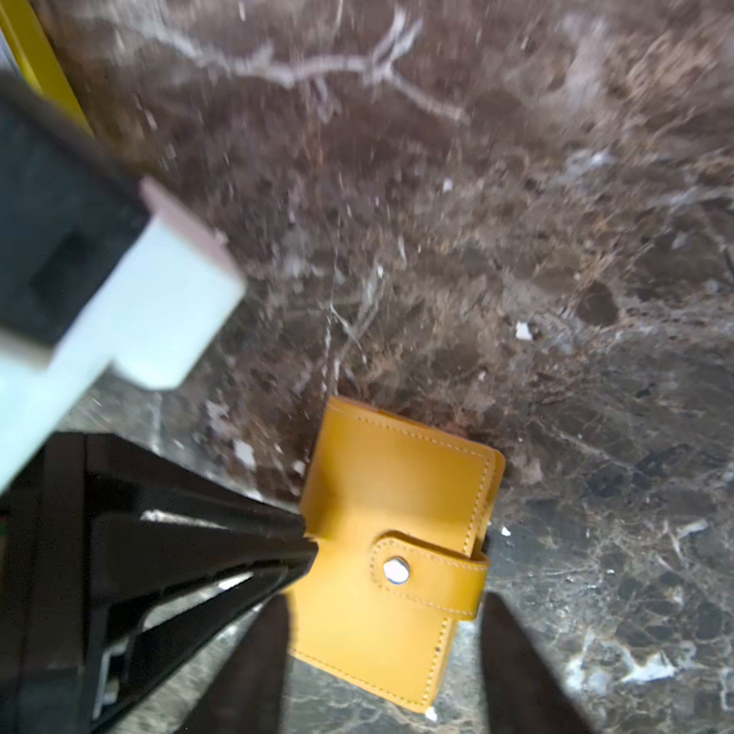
depth reading for the metal snap stud at 395,567	161mm.
lateral correction for the metal snap stud at 395,567	7mm to the right.
